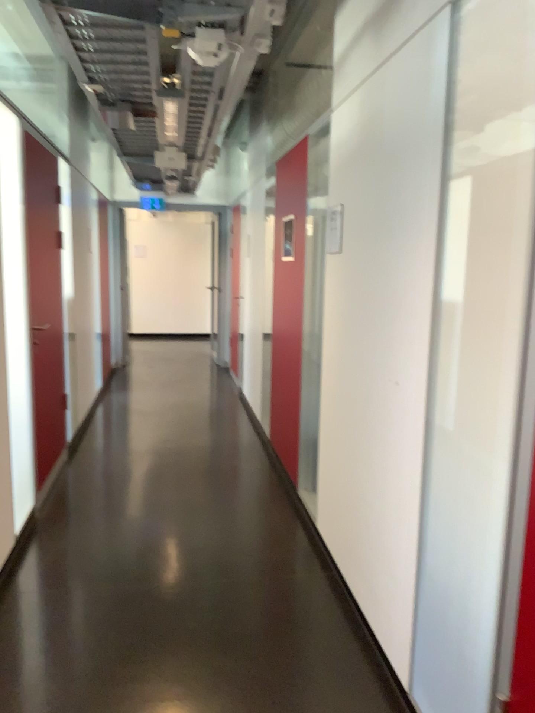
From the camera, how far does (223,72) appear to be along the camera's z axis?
9.49 ft

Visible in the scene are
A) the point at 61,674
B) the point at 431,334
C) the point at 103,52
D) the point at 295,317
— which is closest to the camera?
the point at 431,334

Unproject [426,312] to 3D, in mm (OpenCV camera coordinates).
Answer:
(464, -125, 1759)

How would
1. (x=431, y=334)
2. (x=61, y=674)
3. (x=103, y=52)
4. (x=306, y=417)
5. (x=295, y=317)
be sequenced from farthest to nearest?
(x=295, y=317) → (x=306, y=417) → (x=103, y=52) → (x=61, y=674) → (x=431, y=334)

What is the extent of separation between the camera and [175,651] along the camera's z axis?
2.22m

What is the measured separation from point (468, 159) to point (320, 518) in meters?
2.03

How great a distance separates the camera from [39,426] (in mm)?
3373

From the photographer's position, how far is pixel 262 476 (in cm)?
403

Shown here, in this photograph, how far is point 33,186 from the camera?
325 centimetres

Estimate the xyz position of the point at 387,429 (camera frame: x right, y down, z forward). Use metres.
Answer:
(0.41, 0.26, 2.08)

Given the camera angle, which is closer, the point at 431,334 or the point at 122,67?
the point at 431,334

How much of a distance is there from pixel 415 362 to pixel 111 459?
9.79 ft

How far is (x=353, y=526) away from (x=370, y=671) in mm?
538

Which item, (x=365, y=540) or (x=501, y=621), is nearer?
(x=501, y=621)

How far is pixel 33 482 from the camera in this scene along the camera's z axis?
10.8ft

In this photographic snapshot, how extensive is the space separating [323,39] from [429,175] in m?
1.56

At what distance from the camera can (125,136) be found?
4246 millimetres

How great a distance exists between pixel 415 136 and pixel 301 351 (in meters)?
1.79

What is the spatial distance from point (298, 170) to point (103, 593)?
2604 millimetres

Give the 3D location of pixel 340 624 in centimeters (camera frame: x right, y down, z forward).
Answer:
(29, 109, 242)

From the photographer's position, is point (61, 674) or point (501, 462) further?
point (61, 674)

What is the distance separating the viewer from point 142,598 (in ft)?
8.36

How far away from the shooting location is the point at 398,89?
1.97 meters
